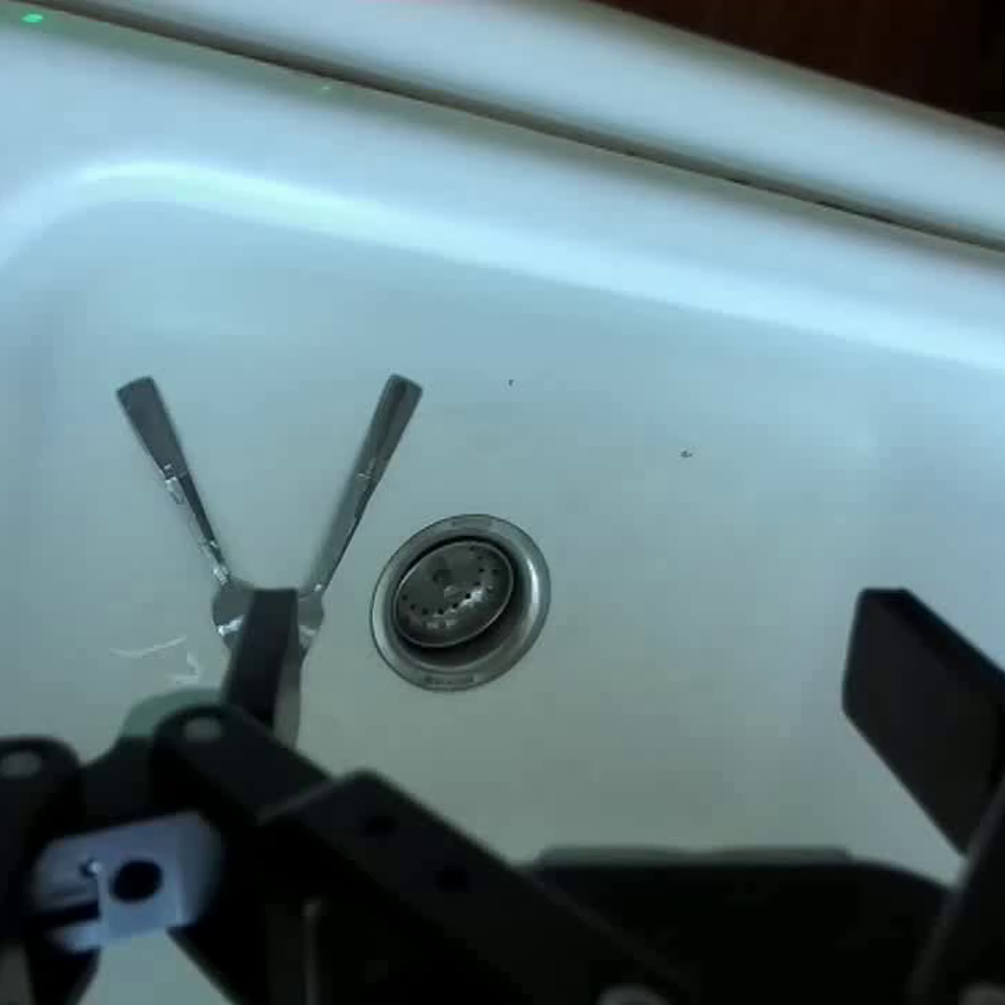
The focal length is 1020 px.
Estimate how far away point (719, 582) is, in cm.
63.9
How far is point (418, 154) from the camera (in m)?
0.365
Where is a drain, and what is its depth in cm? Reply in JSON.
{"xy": [459, 602], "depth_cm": 62.3}
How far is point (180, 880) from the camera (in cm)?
11.5
